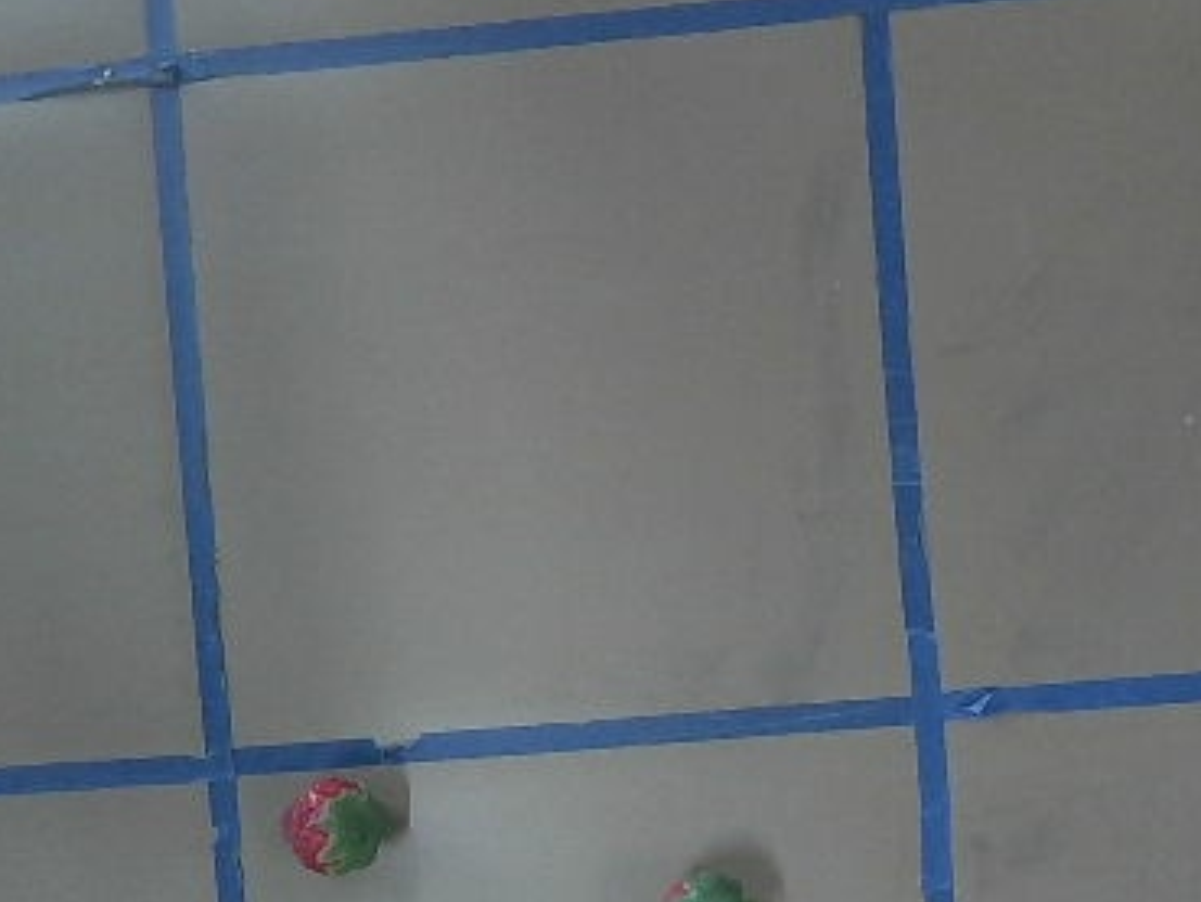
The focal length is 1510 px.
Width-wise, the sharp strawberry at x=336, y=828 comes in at 30 millimetres.
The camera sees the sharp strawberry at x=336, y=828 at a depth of 496 millimetres.
